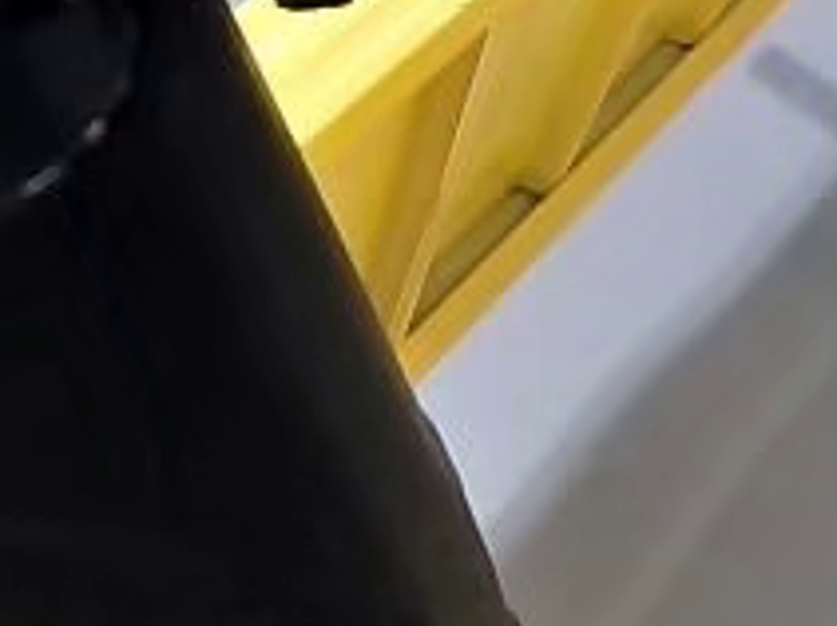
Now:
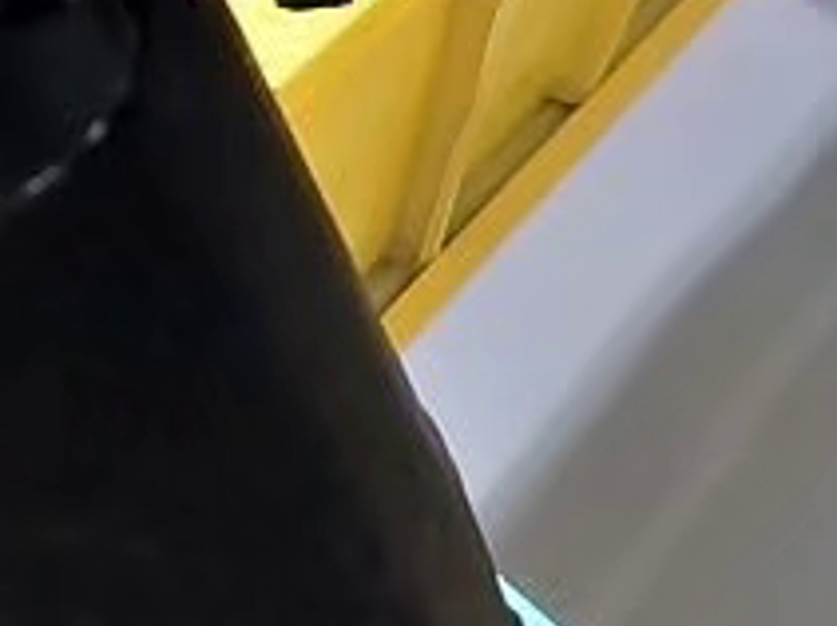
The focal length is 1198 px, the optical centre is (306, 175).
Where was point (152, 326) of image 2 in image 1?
on the gripper
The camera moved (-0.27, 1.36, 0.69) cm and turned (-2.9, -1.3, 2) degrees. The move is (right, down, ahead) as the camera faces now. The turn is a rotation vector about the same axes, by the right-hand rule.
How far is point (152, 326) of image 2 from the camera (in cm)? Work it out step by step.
In image 1: it moves with the camera, so can't triangulate
Depth ≈ 6.0 cm
